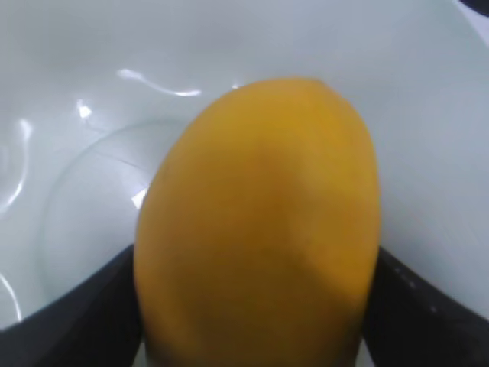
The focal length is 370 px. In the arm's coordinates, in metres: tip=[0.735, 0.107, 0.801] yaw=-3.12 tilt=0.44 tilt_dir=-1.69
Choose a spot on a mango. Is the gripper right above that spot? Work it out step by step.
Mango: pixel (259, 213)
Where the gripper would land: (251, 269)
Error right in the picture ≈ -0.002 m
Error up in the picture ≈ 0.019 m
Picture right, in the arm's axes = (cos(yaw), sin(yaw)) = (cos(-3.12), sin(-3.12)) = (-1.000, -0.022)
Picture up, in the arm's axes = (-sin(yaw), cos(yaw)) = (0.022, -1.000)
Move = error right × picture right + error up × picture up = -0.002 × (-1.000, -0.022) + 0.019 × (0.022, -1.000) = (0.002, -0.019) m
Goal = tip + move = (0.735, 0.107) + (0.002, -0.019) = (0.737, 0.088) m
Length of the move = √(0.002² + (-0.019)²) = 0.019 m
Lined up (within 0.02 m)? 0.019 < 0.02, so yes
